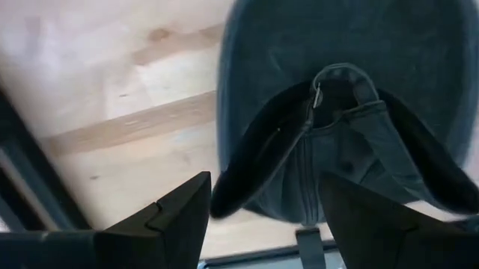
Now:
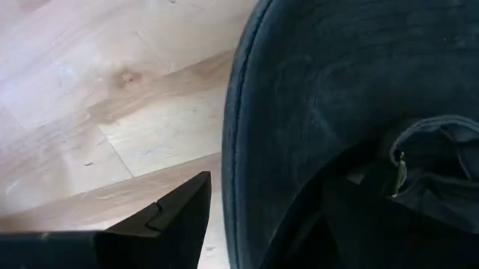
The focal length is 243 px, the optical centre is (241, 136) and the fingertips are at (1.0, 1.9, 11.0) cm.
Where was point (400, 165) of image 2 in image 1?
[317, 90]
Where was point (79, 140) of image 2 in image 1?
[120, 77]
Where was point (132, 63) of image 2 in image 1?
[165, 25]
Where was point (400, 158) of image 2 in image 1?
[318, 86]
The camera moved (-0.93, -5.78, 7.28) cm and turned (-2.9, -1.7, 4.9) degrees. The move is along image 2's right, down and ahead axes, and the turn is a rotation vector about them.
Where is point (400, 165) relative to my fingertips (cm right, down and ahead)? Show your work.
In image 1: (317, 90)
Lens distortion: small
With the camera's turn undone = (317, 90) rotated by (2.9, 1.7, -4.9) degrees = (321, 70)
Disparity in y = 70 - 165 = -95 px
Pixels from centre = 70 - 136 = -66 px
Depth = (focal length * move down - pixels from centre * move ahead) / disparity = (243 * (-5.78) - (-66) * 7.28) / (-95) = (-1404.54 - (-480.48)) / (-95) = -924.06 / (-95) = 9.7 cm
Right of the camera = (x - centre x) * depth / focal length = (400 - 241) * 9.7 / 243 = 6.3 cm
Down from the camera = (y - centre y) * depth / focal length = (165 - 136) * 9.7 / 243 = 1.2 cm
Offset = (right, down, depth) - fingertips = (6.3, 1.2, 9.7) - (1.0, 1.9, 11.0) = (5.3, -0.7, -1.3) cm
Between the fingers? no
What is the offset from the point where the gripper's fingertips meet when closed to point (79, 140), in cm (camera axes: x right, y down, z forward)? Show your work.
In image 1: (120, 77)
Lens distortion: small
With the camera's turn undone = (120, 77) rotated by (2.9, 1.7, -4.9) degrees = (122, 75)
Disparity in y = 75 - 140 = -65 px
Pixels from centre = 75 - 136 = -61 px
Depth = (focal length * move down - pixels from centre * move ahead) / disparity = (243 * (-5.78) - (-61) * 7.28) / (-65) = (-1404.54 - (-444.08)) / (-65) = -960.46 / (-65) = 14.8 cm
Right of the camera = (x - centre x) * depth / focal length = (79 - 241) * 14.8 / 243 = -9.9 cm
Down from the camera = (y - centre y) * depth / focal length = (140 - 136) * 14.8 / 243 = 0.2 cm
Offset = (right, down, depth) - fingertips = (-9.9, 0.2, 14.8) - (1.0, 1.9, 11.0) = (-10.9, -1.7, 3.8) cm
Between the fingers? no
